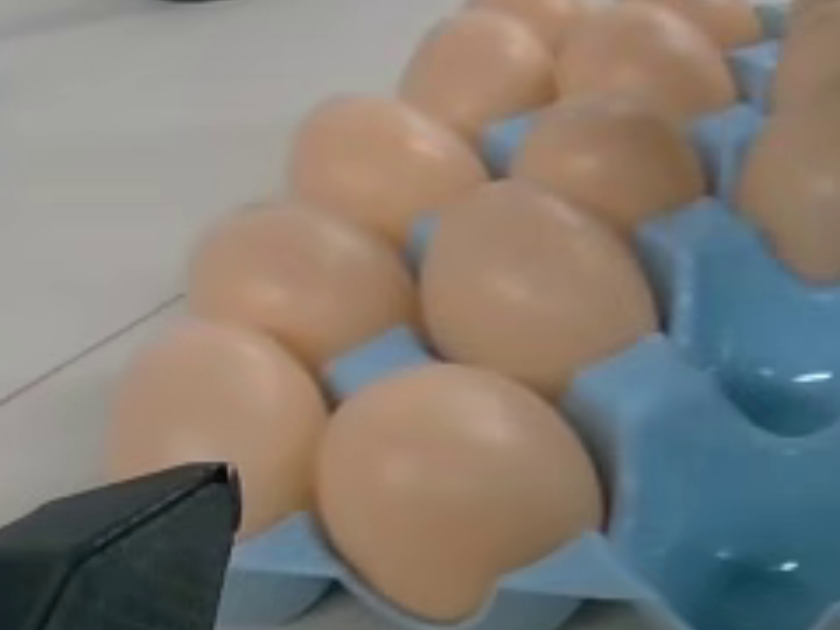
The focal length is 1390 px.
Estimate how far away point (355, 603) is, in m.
0.239
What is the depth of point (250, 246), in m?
0.243
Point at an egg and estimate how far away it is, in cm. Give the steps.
Pixel: (456, 477)
Edge pixels: (343, 554), (552, 407)
Span in the image = √((552 - 343)² + (554 - 407)²) = 256 px
Real span ≈ 3.8 cm
Distance from the camera = focal length · real span / span in the image = 1390 · 3.8 / 256 = 20.6 cm
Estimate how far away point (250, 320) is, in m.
0.237
